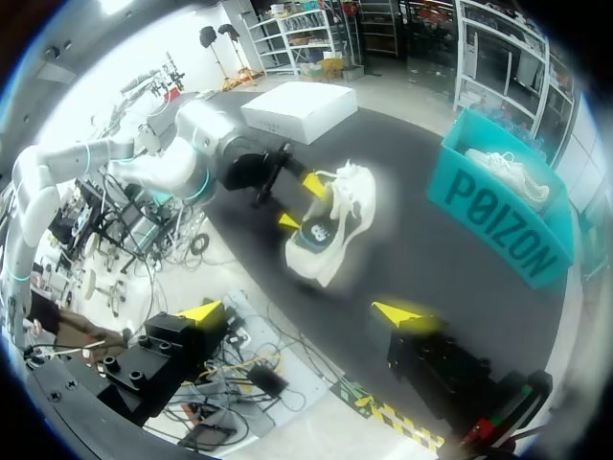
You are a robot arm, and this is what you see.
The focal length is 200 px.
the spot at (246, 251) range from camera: 45.7 centimeters
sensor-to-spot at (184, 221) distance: 172.3 centimeters
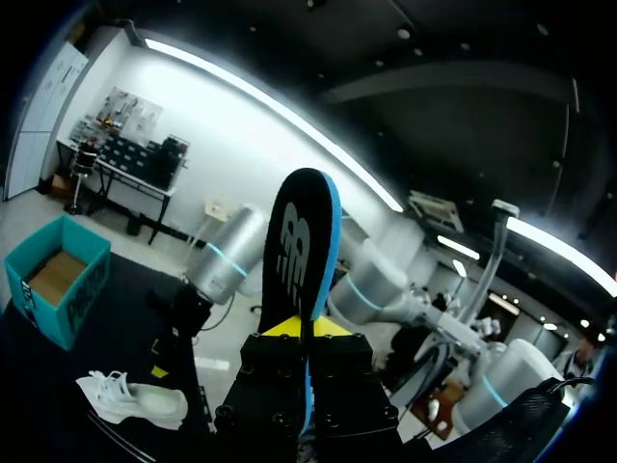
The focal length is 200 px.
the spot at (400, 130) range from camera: 284.7 centimeters
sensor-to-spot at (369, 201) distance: 431.4 centimeters
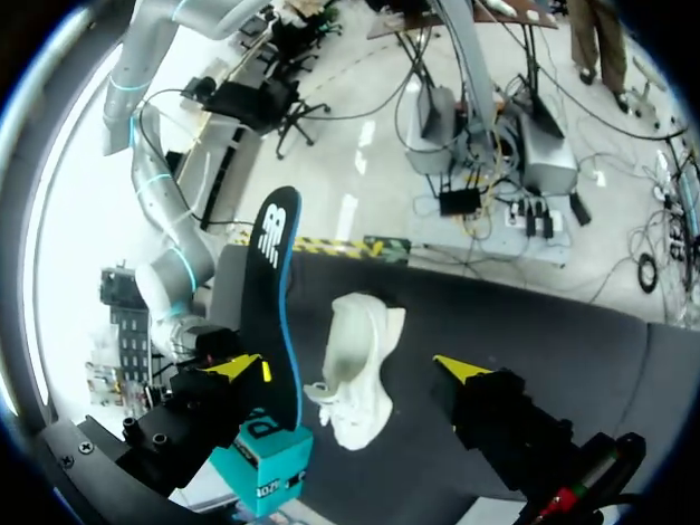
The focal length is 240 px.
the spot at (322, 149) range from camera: 174.5 centimeters
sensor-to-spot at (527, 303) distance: 27.5 centimeters
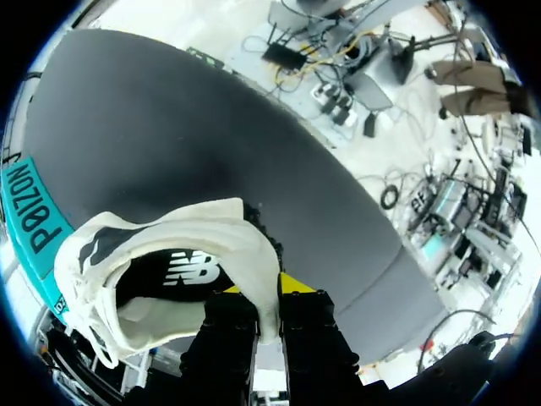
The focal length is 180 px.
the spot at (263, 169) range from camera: 21.8 centimeters
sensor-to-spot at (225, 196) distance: 22.4 centimeters
